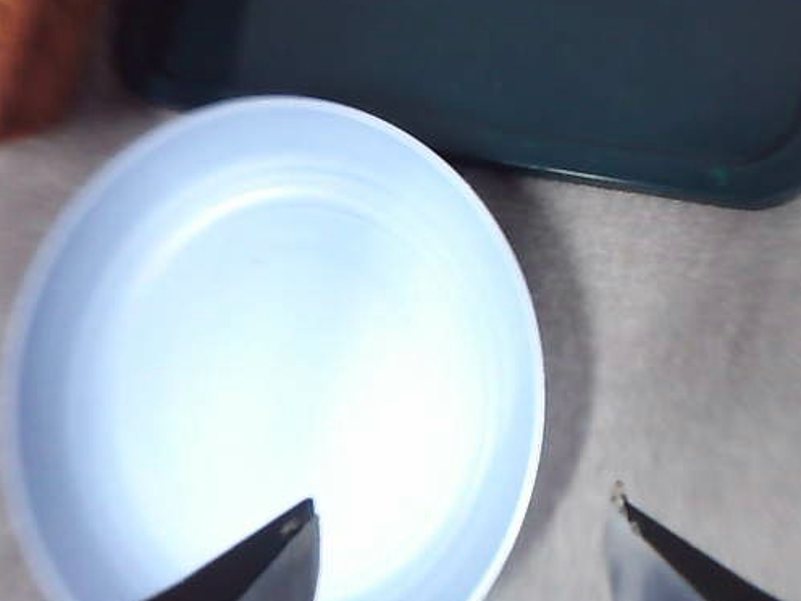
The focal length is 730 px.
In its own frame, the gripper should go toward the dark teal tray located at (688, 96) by 69 mm right and 71 mm up.
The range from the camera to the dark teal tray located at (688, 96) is 225 mm.
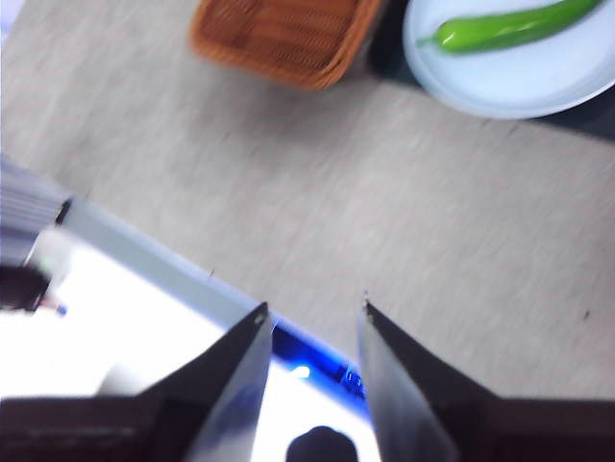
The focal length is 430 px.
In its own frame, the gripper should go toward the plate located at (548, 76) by 198 mm right and 59 mm up.
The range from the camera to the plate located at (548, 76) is 371 mm.
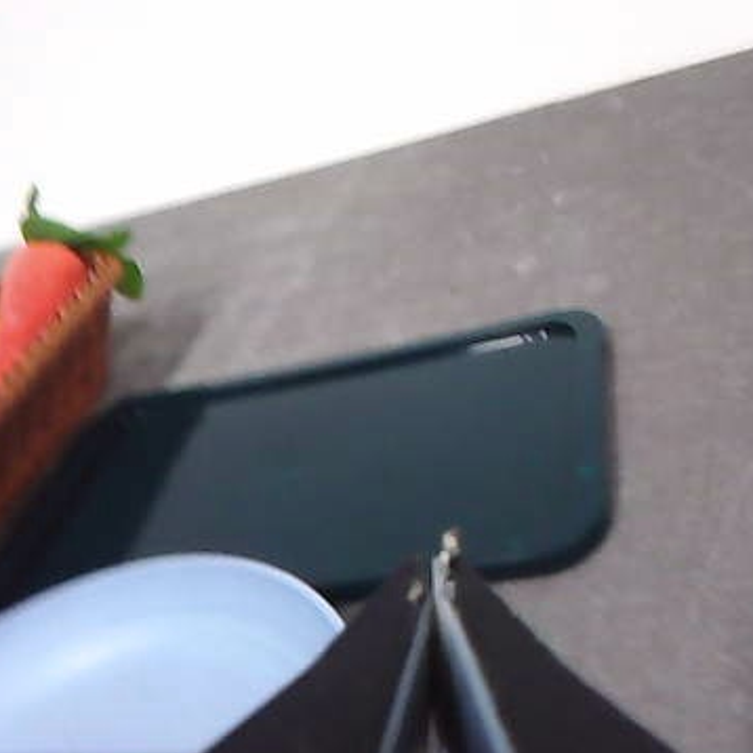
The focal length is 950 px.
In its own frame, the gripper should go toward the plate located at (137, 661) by 105 mm left and 136 mm down.
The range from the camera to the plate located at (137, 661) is 335 mm.
